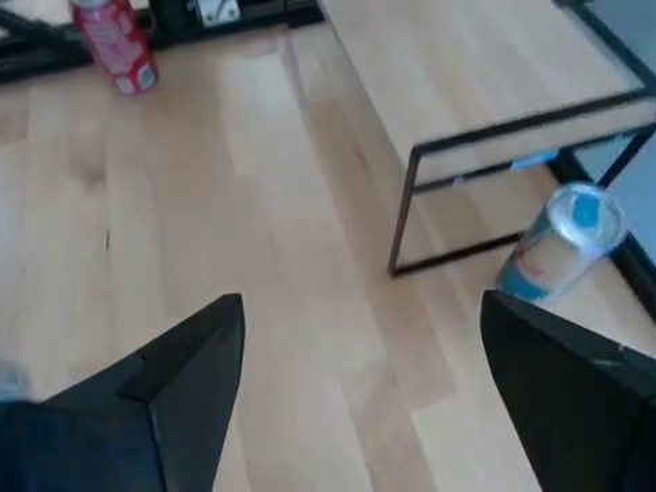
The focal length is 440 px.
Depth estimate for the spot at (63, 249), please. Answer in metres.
Maybe 0.455 m.

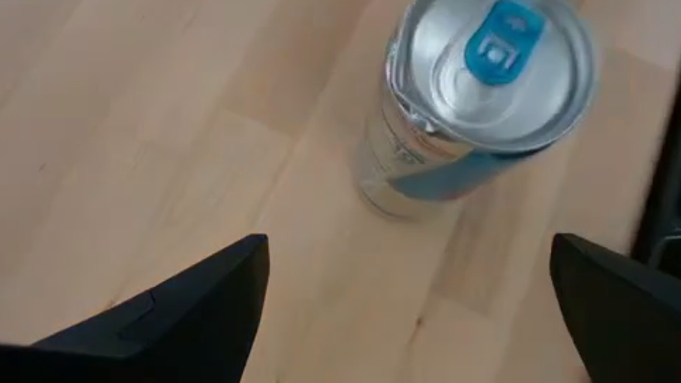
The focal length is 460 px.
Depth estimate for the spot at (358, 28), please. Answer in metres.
Maybe 0.256 m.

